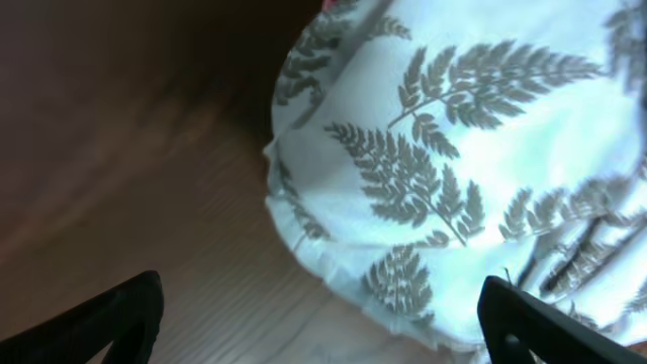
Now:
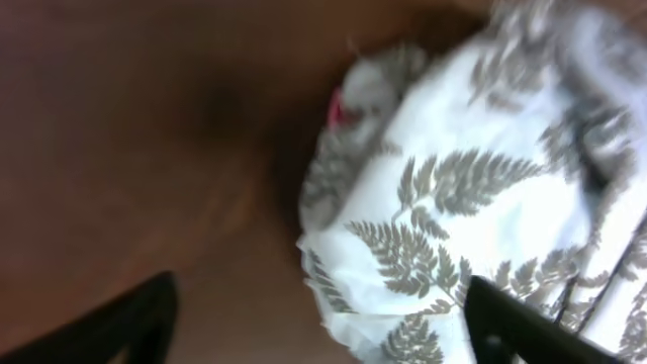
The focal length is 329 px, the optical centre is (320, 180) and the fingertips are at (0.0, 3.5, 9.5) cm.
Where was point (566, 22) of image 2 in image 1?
out of view
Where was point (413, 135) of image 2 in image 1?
[428, 17]
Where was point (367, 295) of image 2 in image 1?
[349, 221]
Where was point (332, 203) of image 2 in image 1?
[311, 98]
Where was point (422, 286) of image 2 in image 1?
[417, 214]
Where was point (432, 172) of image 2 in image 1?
[447, 68]
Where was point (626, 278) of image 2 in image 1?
out of view
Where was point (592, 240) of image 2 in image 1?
[640, 170]
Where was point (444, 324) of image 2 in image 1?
[438, 259]
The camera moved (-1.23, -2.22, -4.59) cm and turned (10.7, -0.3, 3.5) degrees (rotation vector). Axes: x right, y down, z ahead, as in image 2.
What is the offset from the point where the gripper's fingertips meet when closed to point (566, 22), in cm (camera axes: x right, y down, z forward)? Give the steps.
In image 1: out of view, so can't triangulate
Depth by eye ≈ 22.9 cm
Right of the camera ≈ 17.4 cm
Down from the camera ≈ -11.1 cm
From the fingertips = (right, down, depth) - fingertips = (17.4, -11.1, 22.9) - (0.0, 3.5, 9.5) = (17.4, -14.6, 13.4) cm
If I closed now, would that point be between the fingertips? no
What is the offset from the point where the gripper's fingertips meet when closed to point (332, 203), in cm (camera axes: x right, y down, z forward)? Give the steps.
In image 1: (311, 98)
Lens distortion: small
Without the rotation = (311, 98) rotated by (-10.7, 0.3, -3.5) degrees = (310, 162)
Shift in y = 162 - 203 = -41 px
Pixels from centre = 162 - 180 = -18 px
Depth = (focal length × move down - pixels from centre × move ahead) / shift = (329 × (-2.22) - (-18) × (-4.59)) / (-41) = (-730.38 - 82.62) / (-41) = -813 / (-41) = 19.8 cm
Right of the camera = (x - centre x) × depth / focal length = (332 - 320) × 19.8 / 329 = 0.7 cm
Down from the camera = (y - centre y) × depth / focal length = (203 - 180) × 19.8 / 329 = 1.4 cm
From the fingertips = (right, down, depth) - fingertips = (0.7, 1.4, 19.8) - (0.0, 3.5, 9.5) = (0.7, -2.1, 10.3) cm
If I closed now, would that point be between the fingertips? no
